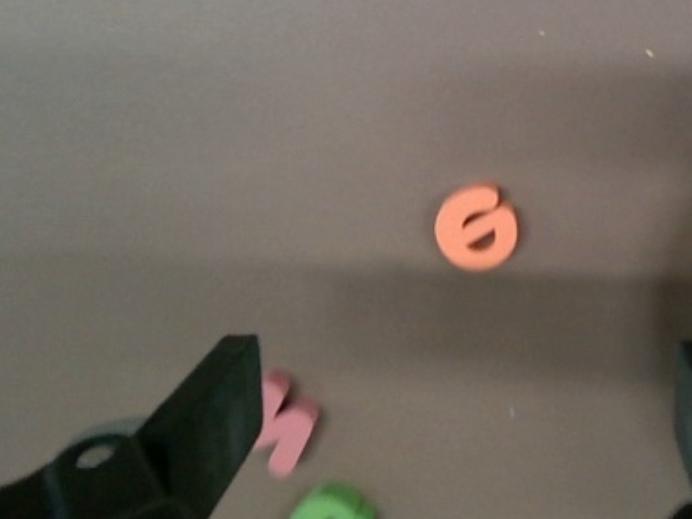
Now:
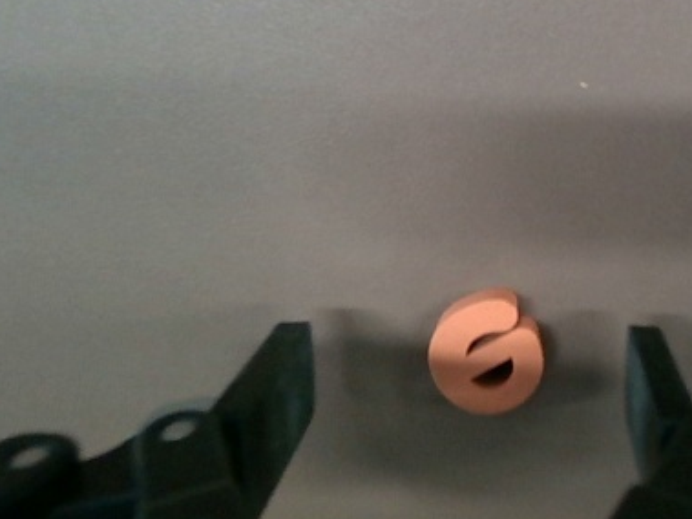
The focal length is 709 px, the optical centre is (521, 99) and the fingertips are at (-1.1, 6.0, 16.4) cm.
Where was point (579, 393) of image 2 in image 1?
[544, 255]
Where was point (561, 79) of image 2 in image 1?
[525, 29]
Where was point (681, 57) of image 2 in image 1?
[614, 11]
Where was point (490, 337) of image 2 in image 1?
[479, 215]
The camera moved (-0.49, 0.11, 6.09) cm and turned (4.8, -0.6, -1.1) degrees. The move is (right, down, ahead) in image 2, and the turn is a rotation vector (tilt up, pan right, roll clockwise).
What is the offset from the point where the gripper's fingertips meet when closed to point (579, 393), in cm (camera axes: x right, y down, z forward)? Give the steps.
Match in image 1: (544, 255)
Lens distortion: small
Corrected for the turn = (544, 255) rotated by (-4.8, 0.6, 1.1) degrees = (548, 319)
Disparity in y = 319 - 393 = -74 px
Pixels from centre = 319 - 99 = 220 px
Depth = (focal length * move down - pixels from centre * move ahead) / disparity = (709 * 0.11 - 220 * 6.09) / (-74) = (77.99 - 1339.8) / (-74) = -1261.81 / (-74) = 17.1 cm
Right of the camera = (x - centre x) * depth / focal length = (579 - 521) * 17.1 / 709 = 1.4 cm
Down from the camera = (y - centre y) * depth / focal length = (393 - 99) * 17.1 / 709 = 7.1 cm
Offset = (right, down, depth) - fingertips = (1.4, 7.1, 17.1) - (-1.1, 6.0, 16.4) = (2.5, 1.1, 0.7) cm
Between the fingers? maybe
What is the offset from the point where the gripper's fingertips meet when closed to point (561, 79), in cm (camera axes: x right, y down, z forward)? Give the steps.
Match in image 1: (525, 29)
Lens distortion: small
Corrected for the turn = (525, 29) rotated by (-4.8, 0.6, 1.1) degrees = (533, 89)
Disparity in x = 533 - 561 = -28 px
Pixels from centre = 533 - 521 = 12 px
Depth = (focal length * move right - pixels from centre * move ahead) / disparity = (709 * (-0.49) - 12 * 6.09) / (-28) = (-347.41 - 73.08) / (-28) = -420.49 / (-28) = 15.0 cm
Right of the camera = (x - centre x) * depth / focal length = (561 - 521) * 15.0 / 709 = 0.8 cm
Down from the camera = (y - centre y) * depth / focal length = (79 - 99) * 15.0 / 709 = -0.4 cm
Offset = (right, down, depth) - fingertips = (0.8, -0.4, 15.0) - (-1.1, 6.0, 16.4) = (1.9, -6.4, -1.4) cm
Between the fingers? no
